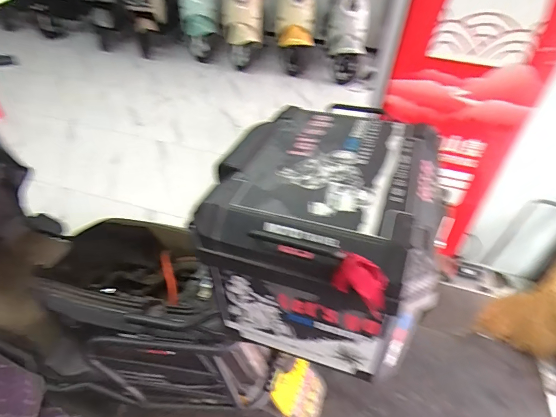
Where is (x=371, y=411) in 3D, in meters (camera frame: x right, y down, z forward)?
(0.372, 0.803, 1.451)

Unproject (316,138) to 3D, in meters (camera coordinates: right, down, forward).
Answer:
(0.072, -0.131, 0.687)

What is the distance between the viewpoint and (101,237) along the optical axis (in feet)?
3.904

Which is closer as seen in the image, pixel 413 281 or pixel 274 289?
pixel 413 281

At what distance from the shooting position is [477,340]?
5.694 feet

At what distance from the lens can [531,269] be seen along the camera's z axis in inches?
76.86

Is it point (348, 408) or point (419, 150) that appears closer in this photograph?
point (419, 150)

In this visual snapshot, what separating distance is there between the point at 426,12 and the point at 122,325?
148.4 cm

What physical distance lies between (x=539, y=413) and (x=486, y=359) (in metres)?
0.258

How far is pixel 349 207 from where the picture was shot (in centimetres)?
52.8

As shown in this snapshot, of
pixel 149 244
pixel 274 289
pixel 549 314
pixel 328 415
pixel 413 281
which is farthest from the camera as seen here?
pixel 549 314

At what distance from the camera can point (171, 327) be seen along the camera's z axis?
859 millimetres

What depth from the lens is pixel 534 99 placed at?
4.694ft

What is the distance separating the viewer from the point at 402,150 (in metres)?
0.647

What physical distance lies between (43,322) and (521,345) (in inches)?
75.85

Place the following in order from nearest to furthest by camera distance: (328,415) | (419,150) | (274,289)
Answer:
(274,289) < (419,150) < (328,415)

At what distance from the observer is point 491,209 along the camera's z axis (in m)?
1.785

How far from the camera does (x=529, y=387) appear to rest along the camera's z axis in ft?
5.163

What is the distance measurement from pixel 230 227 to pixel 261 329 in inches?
8.81

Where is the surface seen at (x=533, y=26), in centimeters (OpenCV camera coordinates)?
(89.2, -63.4, 128.1)

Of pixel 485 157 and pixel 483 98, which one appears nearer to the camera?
pixel 483 98

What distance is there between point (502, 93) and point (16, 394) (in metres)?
1.703

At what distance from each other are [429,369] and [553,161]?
1.037 metres
